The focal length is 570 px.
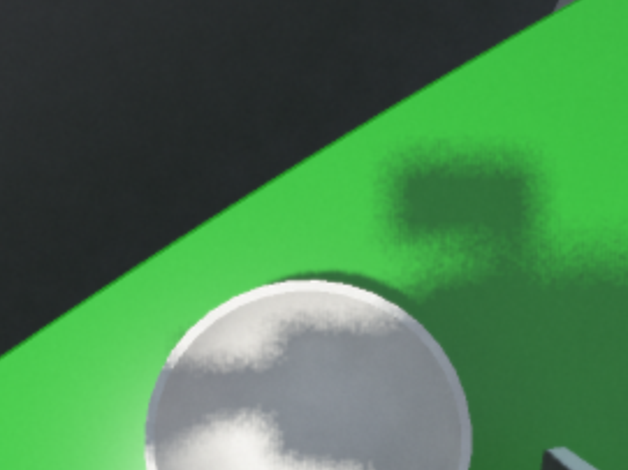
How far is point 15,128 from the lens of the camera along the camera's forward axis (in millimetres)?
444

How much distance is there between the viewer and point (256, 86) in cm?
63.2

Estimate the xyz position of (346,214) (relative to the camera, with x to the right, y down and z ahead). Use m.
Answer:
(0.012, -0.007, 0.205)

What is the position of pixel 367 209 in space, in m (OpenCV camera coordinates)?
(0.019, -0.009, 0.205)

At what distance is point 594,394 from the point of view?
0.602 ft

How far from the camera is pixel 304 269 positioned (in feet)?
0.659

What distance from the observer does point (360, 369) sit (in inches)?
7.29

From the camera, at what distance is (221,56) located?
0.544 m

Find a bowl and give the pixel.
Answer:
(307, 441)

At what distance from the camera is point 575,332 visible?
0.190 meters

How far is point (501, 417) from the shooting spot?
0.184 meters
